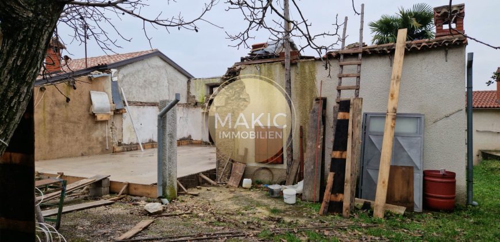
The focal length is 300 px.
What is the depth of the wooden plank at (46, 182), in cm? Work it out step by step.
Edges: (34, 184), (62, 179)
Actual size ≈ 38.1 cm
Apparent size = √((62 - 34)² + (184 - 179)²) = 28 px
Depth = focal length · actual size / apparent size = 300 · 38.1 / 28 = 408.2 cm
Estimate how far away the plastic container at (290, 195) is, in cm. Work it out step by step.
Edges: (289, 188), (289, 204)
Actual size ≈ 32.9 cm
Apparent size = 204 - 188 = 16 px
Depth = focal length · actual size / apparent size = 300 · 32.9 / 16 = 616.9 cm
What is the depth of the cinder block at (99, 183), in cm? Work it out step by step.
Edges: (90, 185), (109, 183)
Actual size ≈ 40.5 cm
Apparent size = √((109 - 90)² + (185 - 183)²) = 19 px
Depth = focal length · actual size / apparent size = 300 · 40.5 / 19 = 639.5 cm
